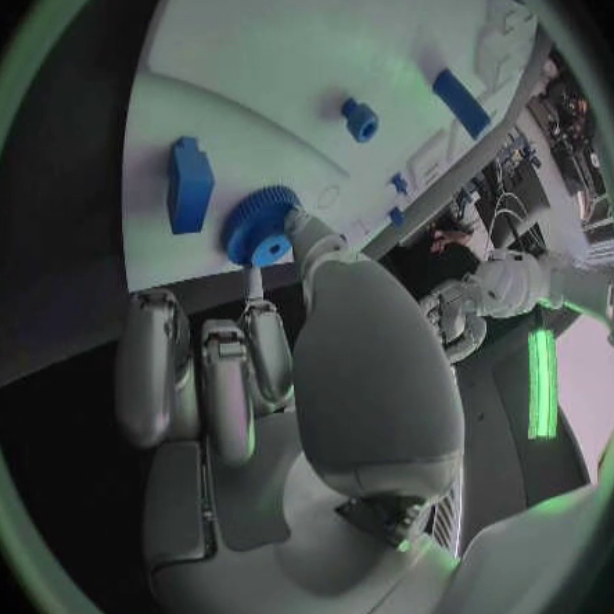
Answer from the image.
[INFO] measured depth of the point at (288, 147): 85mm.
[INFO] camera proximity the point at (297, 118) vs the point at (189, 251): The point at (297, 118).
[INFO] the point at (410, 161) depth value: 159mm.
